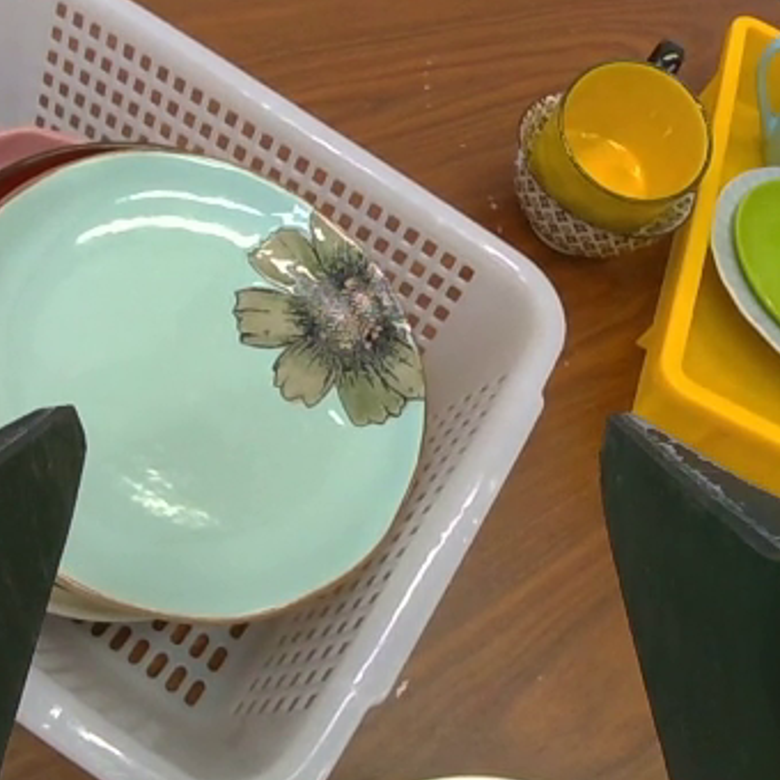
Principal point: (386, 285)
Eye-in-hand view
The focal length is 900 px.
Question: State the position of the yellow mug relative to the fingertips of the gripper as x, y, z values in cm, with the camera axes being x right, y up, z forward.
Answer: (15.1, 10.8, 38.8)

